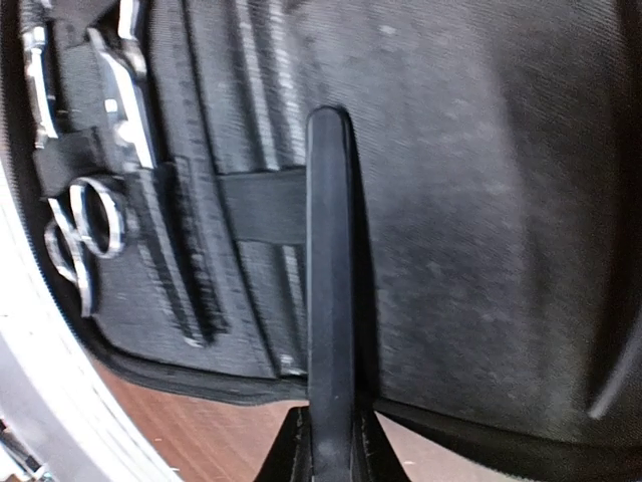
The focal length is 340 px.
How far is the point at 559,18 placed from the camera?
4.0 cm

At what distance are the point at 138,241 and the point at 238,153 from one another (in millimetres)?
45

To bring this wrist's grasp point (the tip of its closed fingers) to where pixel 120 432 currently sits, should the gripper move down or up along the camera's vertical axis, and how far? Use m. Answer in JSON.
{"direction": "down", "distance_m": 0.071}

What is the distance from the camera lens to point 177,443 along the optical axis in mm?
151

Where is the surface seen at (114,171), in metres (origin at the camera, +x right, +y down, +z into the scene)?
(-0.065, -0.021, 0.090)

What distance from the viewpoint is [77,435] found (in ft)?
0.667

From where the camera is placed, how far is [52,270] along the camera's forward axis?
0.351 ft

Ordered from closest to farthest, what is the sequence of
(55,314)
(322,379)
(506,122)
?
(506,122), (322,379), (55,314)

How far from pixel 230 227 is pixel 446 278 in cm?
5.4

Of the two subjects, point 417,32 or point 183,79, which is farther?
point 183,79

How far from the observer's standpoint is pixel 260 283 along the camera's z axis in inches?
3.52

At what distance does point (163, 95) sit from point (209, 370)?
3.51 inches

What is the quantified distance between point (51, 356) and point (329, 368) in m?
0.207

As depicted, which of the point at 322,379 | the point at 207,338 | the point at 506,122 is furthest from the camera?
the point at 207,338

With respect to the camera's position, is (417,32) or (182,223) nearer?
(417,32)

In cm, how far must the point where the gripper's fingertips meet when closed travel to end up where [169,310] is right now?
6.2

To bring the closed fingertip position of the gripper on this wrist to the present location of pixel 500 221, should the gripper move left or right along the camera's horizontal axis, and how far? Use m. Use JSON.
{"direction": "right", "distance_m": 0.030}

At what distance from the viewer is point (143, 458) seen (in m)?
0.175

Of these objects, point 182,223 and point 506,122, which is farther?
point 182,223

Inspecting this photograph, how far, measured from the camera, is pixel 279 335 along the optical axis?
3.69 inches

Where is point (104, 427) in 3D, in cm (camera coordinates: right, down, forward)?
(-15.2, 12.9, 17.4)

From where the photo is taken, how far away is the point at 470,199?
58 millimetres

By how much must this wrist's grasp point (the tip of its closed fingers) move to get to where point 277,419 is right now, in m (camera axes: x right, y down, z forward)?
(-0.021, 0.016, 0.028)

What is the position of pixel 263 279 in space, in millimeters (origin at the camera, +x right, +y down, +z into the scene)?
(-17, 11, 88)

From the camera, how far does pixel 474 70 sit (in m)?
0.050

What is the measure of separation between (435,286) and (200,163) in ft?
0.207
